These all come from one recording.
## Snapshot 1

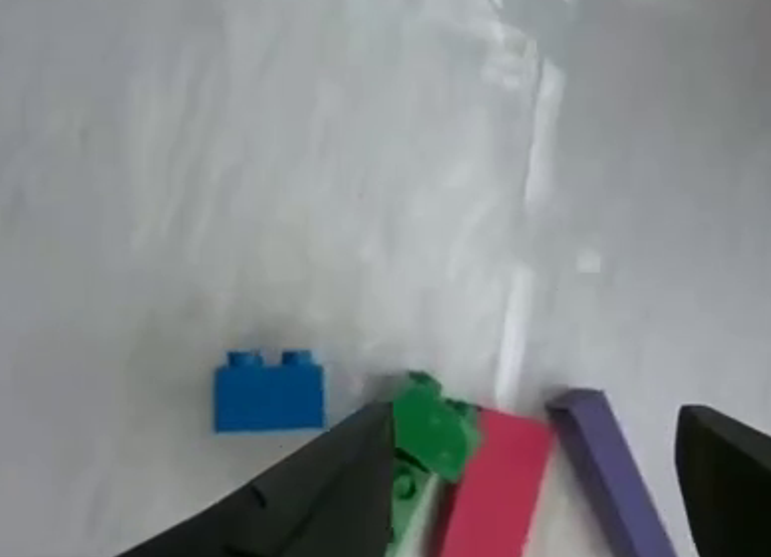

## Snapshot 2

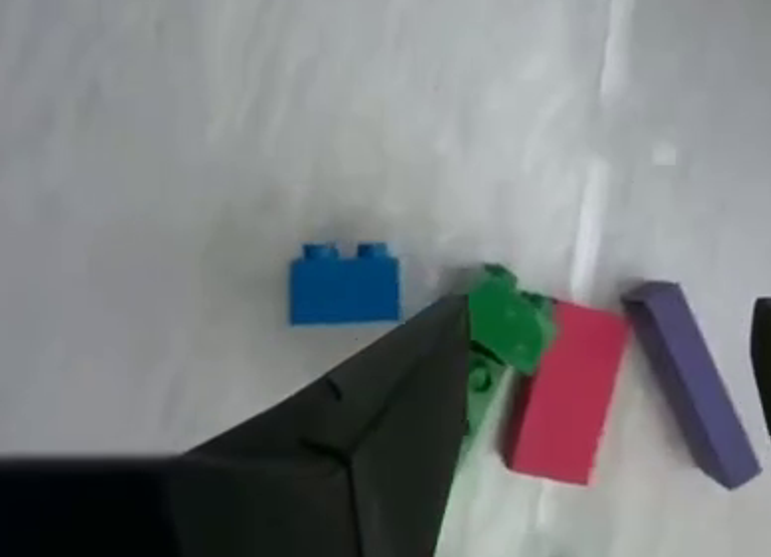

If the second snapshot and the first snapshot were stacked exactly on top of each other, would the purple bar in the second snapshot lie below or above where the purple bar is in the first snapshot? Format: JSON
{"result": "above"}
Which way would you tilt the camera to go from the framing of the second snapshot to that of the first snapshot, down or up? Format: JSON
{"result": "up"}
